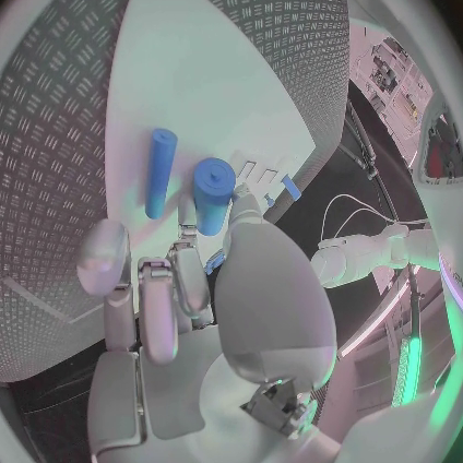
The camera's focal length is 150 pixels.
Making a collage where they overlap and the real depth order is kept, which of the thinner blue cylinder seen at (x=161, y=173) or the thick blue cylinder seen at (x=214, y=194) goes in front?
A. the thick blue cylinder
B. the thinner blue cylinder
B
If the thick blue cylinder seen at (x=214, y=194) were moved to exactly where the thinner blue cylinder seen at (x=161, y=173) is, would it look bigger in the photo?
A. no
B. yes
B
